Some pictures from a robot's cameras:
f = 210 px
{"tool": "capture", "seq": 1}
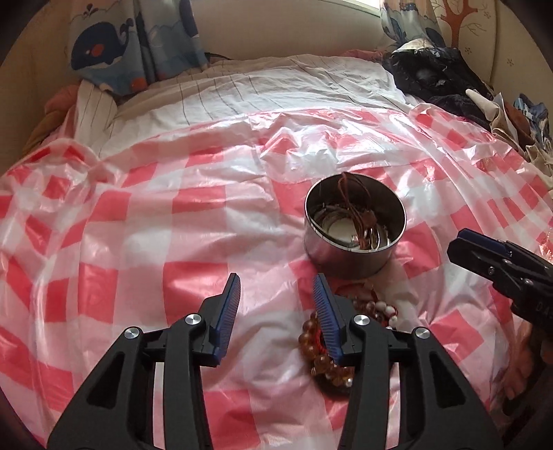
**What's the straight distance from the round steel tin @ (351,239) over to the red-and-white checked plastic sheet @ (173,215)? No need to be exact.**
The distance is about 184 mm.

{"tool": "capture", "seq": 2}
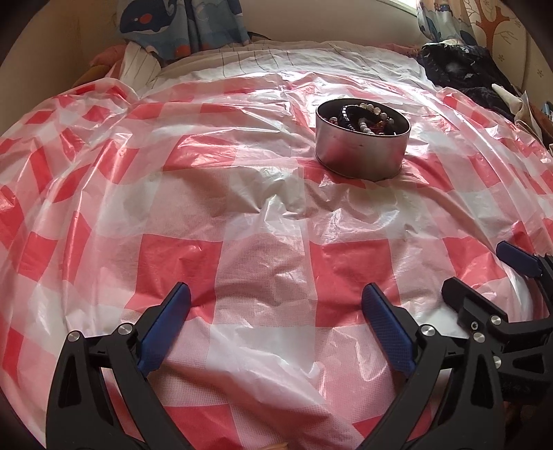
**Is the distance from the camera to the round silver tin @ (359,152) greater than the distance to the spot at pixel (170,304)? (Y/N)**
Y.

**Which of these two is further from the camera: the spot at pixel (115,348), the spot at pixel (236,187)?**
That would be the spot at pixel (236,187).

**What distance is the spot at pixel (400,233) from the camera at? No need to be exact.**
It's about 137 mm away.

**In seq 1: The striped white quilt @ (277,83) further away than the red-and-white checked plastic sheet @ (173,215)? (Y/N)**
Y.

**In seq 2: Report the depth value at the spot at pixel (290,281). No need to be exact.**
115 mm, roughly.

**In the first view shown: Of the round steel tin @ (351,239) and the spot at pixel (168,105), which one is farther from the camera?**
That would be the spot at pixel (168,105).

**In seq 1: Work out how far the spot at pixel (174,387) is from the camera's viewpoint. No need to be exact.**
The depth is 44 mm.

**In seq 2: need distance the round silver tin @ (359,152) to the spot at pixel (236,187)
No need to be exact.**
approx 106 mm

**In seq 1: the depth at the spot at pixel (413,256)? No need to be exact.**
Roughly 191 mm from the viewpoint.

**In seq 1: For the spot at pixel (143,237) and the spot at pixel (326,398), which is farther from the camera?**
The more distant is the spot at pixel (143,237).

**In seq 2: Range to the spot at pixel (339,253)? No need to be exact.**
It's roughly 130 mm from the lens.

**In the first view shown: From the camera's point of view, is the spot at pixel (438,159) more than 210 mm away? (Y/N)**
Y.

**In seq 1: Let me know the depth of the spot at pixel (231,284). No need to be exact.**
Looks like 109 mm.

